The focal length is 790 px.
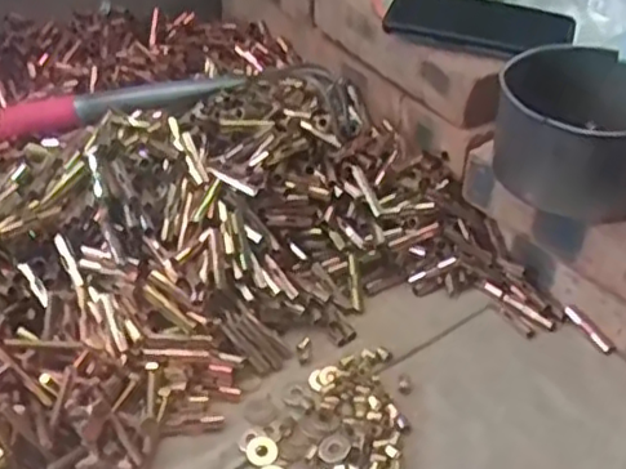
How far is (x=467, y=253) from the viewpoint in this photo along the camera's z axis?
0.67m

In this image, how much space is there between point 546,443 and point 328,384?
6.28 inches

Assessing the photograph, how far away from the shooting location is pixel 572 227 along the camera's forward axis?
1.933ft

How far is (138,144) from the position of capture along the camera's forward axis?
0.62m

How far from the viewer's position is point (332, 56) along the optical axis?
78.2 cm

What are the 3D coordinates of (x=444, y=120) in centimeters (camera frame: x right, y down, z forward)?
(11.4, -9.9, 68.0)

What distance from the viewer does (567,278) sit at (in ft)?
2.07

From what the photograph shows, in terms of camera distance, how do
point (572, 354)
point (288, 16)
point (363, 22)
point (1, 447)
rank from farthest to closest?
point (288, 16) → point (363, 22) → point (572, 354) → point (1, 447)

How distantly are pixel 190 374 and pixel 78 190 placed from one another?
0.555 ft

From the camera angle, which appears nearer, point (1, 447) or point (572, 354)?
point (1, 447)

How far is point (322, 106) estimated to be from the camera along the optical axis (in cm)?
67.4

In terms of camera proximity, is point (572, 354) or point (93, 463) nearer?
point (93, 463)

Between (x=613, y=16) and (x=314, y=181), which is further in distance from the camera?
(x=613, y=16)

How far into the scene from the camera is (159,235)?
1.940ft

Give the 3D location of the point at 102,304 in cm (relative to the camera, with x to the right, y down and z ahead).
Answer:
(-15.2, 5.1, 56.9)

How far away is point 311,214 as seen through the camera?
2.161 ft

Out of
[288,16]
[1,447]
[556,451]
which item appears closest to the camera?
[1,447]

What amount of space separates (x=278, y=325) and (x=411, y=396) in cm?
11.7

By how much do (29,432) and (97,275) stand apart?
0.427ft

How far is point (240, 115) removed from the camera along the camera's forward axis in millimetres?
644

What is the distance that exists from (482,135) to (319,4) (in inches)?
8.56

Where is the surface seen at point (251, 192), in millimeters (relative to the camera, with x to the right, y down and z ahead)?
(-49, -33, 617)

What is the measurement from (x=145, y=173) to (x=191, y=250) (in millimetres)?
71
